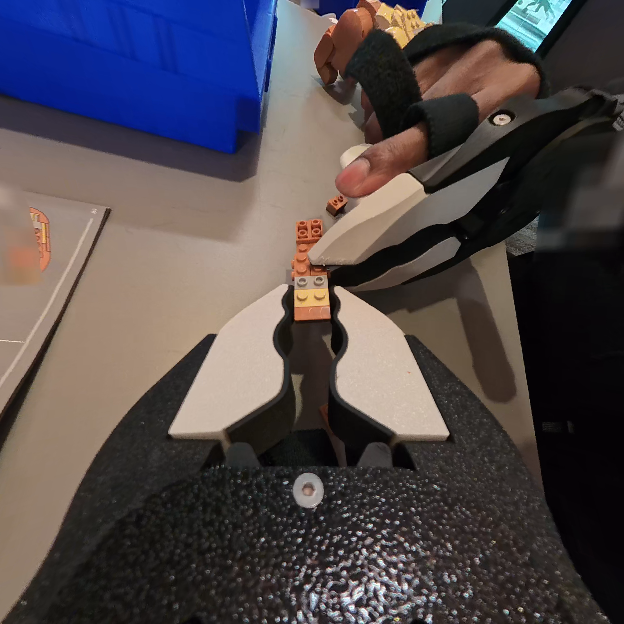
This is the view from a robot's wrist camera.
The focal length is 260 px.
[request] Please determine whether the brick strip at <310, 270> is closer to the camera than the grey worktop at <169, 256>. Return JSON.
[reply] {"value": true}
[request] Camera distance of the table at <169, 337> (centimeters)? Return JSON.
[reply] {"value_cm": 15.3}
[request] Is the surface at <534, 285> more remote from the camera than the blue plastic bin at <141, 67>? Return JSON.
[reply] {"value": true}
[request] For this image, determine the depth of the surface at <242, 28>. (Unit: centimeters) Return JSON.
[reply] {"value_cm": 14.4}
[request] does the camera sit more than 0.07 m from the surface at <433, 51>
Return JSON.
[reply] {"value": true}
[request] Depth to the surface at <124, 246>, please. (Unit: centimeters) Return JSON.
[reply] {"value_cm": 16.7}
